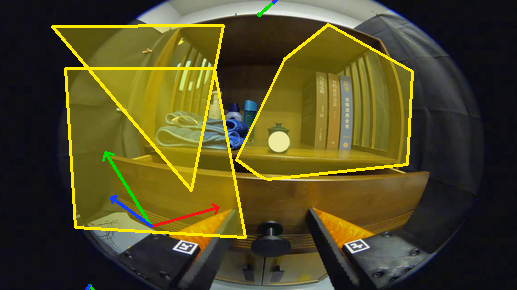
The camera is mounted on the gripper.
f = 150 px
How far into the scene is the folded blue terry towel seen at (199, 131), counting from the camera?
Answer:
About 253 mm.
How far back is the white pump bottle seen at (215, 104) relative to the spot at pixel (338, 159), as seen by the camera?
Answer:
225 mm, approximately.
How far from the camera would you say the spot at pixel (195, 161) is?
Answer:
Roughly 244 mm from the viewpoint.
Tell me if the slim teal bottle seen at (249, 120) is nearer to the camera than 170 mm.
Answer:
no
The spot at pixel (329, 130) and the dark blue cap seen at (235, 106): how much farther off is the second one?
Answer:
The dark blue cap seen at (235, 106) is farther by 67 mm.
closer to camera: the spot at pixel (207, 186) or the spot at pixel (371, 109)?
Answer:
The spot at pixel (207, 186), I think.
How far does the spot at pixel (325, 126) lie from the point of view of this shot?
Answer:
Estimated at 390 mm.
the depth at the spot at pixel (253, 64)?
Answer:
Looks like 533 mm.
